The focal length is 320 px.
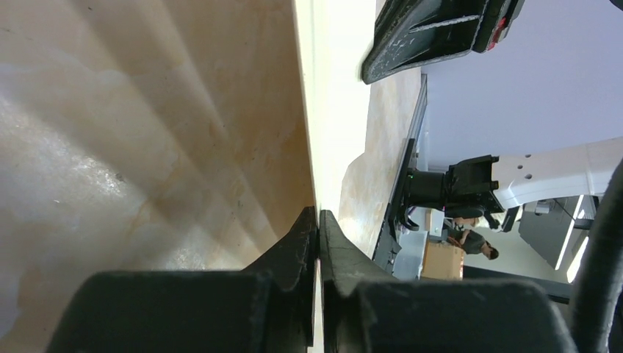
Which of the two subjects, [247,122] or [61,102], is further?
[247,122]

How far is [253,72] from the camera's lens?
0.15m

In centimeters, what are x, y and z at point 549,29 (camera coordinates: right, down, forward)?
(43.7, -27.5, 58.8)

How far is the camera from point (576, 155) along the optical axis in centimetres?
39.3

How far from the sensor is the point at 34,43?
0.246 feet

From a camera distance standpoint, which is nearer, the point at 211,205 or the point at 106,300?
the point at 106,300

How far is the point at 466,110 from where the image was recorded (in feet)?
2.48

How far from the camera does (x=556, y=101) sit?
0.67m

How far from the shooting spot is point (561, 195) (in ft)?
1.34

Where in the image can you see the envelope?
[333,88]

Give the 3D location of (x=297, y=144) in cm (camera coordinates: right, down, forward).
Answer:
(-1.2, -2.0, 19.8)

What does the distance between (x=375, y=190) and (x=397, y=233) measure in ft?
0.48

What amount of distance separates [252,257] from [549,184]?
0.41 meters

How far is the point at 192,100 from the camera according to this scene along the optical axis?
120 mm

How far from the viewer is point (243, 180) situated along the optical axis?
0.501 feet

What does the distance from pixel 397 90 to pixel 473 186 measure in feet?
0.59

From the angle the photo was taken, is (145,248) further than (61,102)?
Yes

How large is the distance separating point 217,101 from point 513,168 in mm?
440
